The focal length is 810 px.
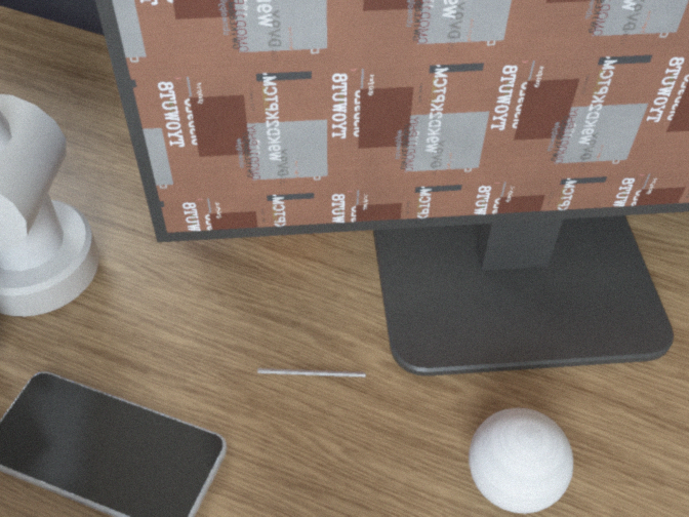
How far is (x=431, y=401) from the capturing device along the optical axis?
59.5 centimetres

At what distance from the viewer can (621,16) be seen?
0.468 metres

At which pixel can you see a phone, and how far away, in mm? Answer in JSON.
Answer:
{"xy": [104, 450], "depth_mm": 557}

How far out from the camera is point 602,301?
64.3 cm

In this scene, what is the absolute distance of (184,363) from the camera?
2.007 ft

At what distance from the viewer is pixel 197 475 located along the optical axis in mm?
547

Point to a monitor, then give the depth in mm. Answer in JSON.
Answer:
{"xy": [463, 150], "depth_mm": 539}

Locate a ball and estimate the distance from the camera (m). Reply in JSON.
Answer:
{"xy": [521, 460], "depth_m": 0.499}

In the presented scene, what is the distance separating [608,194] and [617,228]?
115mm

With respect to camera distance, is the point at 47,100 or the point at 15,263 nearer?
the point at 15,263

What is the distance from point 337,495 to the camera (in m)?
0.548

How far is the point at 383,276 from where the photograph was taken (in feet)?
2.149

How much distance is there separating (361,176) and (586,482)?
0.855ft

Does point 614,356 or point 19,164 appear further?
point 614,356

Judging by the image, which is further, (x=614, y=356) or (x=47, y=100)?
(x=47, y=100)

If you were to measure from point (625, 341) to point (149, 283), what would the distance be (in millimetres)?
379

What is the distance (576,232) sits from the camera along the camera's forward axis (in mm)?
688

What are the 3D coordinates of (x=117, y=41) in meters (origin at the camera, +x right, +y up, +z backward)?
(-0.127, 0.122, -0.451)

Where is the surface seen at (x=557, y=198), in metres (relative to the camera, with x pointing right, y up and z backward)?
(0.154, 0.043, -0.585)

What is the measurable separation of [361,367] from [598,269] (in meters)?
0.214
